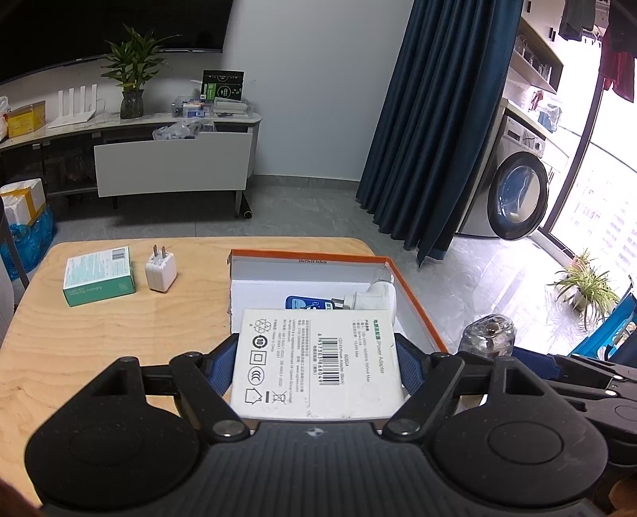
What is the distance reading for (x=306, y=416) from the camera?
105mm

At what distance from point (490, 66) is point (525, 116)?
0.741 metres

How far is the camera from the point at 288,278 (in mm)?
411

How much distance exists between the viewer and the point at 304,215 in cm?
145.5

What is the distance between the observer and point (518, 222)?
49.62 inches

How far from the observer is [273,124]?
142.3 cm

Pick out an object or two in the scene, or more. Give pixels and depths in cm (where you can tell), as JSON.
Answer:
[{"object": "plant", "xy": [133, 76], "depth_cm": 81.6}, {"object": "green box", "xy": [99, 276], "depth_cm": 29.8}, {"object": "TV stand", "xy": [174, 167], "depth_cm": 94.8}, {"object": "washing machine", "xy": [514, 187], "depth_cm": 137.5}, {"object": "wooden table", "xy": [119, 350]}, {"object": "blue curtain", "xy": [438, 119], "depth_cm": 108.2}]

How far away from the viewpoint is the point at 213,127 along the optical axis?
96.9cm

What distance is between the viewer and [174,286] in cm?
36.3

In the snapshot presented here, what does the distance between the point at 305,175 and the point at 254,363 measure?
168.6cm

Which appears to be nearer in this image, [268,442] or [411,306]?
[268,442]

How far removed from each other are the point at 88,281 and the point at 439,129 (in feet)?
4.317

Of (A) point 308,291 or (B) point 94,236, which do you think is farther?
(B) point 94,236

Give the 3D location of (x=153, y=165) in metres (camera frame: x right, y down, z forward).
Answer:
(-0.594, -0.383, 0.907)

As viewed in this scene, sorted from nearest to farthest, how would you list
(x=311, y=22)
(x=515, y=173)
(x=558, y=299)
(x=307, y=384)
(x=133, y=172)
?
(x=307, y=384) < (x=133, y=172) < (x=311, y=22) < (x=515, y=173) < (x=558, y=299)

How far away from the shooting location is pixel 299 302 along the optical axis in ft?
1.113

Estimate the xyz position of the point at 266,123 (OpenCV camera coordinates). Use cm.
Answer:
(-26.6, -77.9, 140.9)

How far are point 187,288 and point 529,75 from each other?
9.102ft
